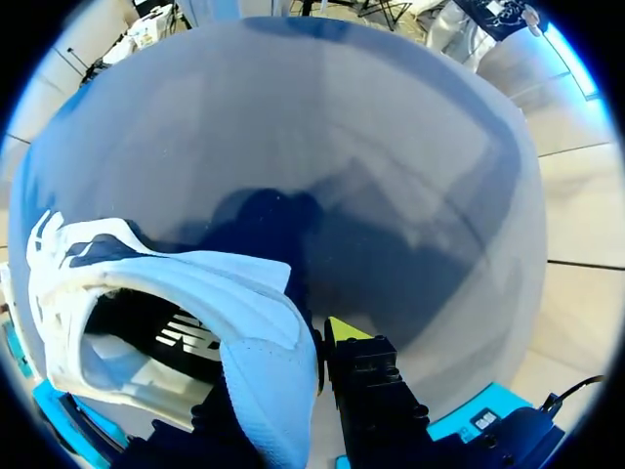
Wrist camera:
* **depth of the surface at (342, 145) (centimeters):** 16.7
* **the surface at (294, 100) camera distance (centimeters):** 16.0
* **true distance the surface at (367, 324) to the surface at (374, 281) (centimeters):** 4.1
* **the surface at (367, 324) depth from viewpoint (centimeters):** 17.2
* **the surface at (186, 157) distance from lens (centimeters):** 14.7
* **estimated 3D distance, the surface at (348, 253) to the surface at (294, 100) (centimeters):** 14.8
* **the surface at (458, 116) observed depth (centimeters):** 19.0
